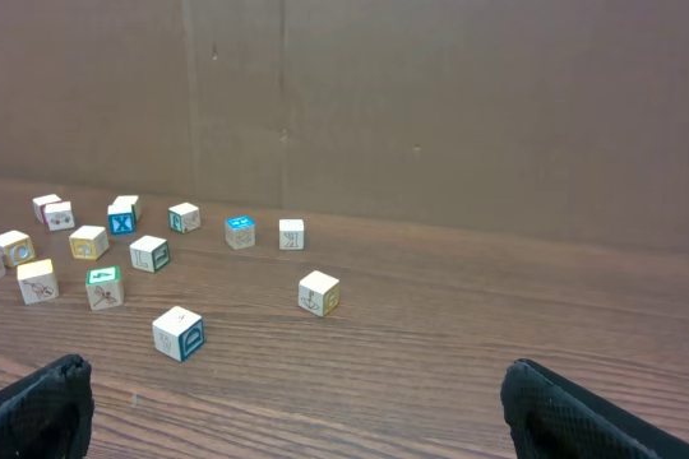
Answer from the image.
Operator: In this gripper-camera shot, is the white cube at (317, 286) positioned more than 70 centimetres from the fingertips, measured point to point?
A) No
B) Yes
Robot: A) No
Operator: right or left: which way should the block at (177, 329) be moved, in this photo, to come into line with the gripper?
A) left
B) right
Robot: B) right
